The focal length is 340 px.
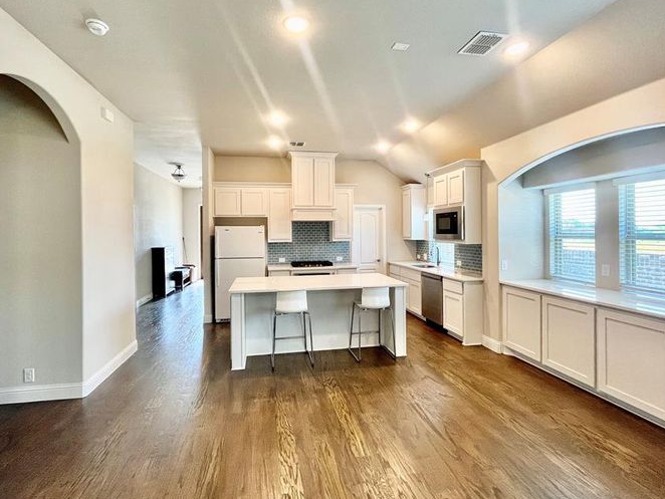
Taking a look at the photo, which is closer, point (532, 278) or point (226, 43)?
point (226, 43)

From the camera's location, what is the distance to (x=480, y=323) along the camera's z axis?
4.49 m

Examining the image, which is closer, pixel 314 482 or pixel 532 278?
pixel 314 482

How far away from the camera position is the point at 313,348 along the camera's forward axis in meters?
4.23

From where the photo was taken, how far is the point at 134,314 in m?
4.11

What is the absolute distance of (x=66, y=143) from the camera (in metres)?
2.80

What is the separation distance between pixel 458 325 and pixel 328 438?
8.92 feet

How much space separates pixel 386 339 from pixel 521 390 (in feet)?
5.01

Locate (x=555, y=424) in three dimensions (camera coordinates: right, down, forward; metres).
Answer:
(1.68, 1.32, 2.69)

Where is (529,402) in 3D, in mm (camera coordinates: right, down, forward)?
(1690, 1305, 3023)

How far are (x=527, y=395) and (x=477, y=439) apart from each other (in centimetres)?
99

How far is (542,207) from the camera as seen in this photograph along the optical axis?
4300mm

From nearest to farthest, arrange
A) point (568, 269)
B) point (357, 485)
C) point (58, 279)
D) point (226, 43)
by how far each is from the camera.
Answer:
point (357, 485)
point (226, 43)
point (58, 279)
point (568, 269)

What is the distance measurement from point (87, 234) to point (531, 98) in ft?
14.0

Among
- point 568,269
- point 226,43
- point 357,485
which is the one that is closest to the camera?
point 357,485

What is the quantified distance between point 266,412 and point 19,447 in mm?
1676

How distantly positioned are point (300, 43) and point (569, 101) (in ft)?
7.82

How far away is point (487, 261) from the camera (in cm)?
437

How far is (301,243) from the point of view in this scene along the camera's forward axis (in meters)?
6.23

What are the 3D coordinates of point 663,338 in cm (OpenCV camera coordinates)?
(236, 63, 252)

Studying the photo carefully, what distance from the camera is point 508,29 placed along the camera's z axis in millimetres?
2311

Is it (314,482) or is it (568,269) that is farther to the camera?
(568,269)

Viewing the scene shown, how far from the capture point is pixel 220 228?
539cm
